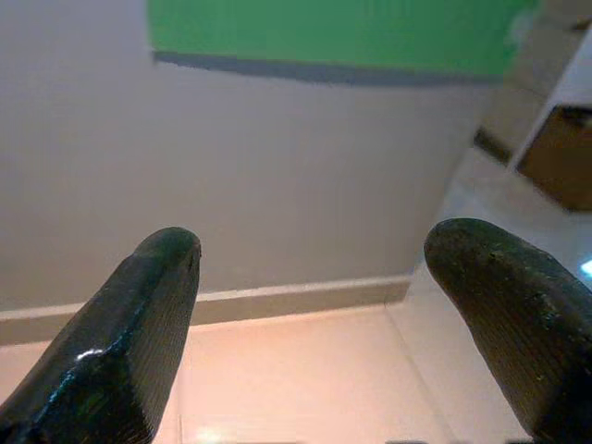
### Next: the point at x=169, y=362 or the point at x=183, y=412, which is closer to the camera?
The point at x=169, y=362 is nearer the lens.

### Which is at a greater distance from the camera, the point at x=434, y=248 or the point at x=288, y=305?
That would be the point at x=288, y=305.

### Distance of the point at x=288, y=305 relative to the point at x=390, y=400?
It's about 31.8cm.

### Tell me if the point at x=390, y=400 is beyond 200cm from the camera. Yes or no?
no

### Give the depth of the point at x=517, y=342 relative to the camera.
That's 7.0cm.

